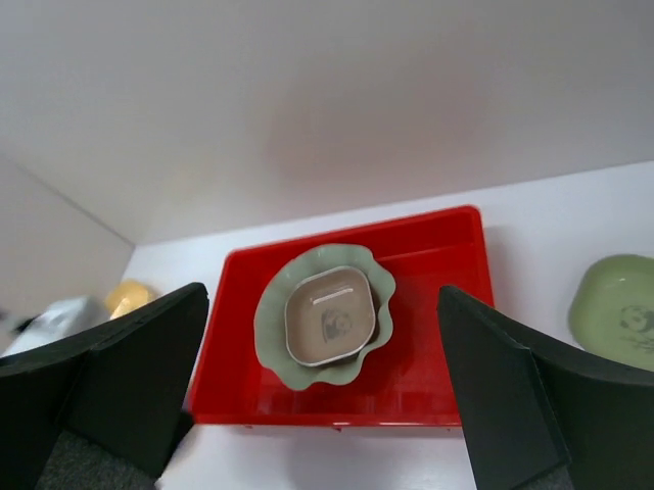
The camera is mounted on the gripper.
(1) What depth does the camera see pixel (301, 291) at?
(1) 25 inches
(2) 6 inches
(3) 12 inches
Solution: 1
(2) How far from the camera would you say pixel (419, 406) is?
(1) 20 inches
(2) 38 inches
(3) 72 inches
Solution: 1
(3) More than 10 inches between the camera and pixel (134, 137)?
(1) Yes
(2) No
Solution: 1
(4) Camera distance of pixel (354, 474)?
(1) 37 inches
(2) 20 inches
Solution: 2
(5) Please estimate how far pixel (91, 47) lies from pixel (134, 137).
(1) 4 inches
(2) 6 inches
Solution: 2
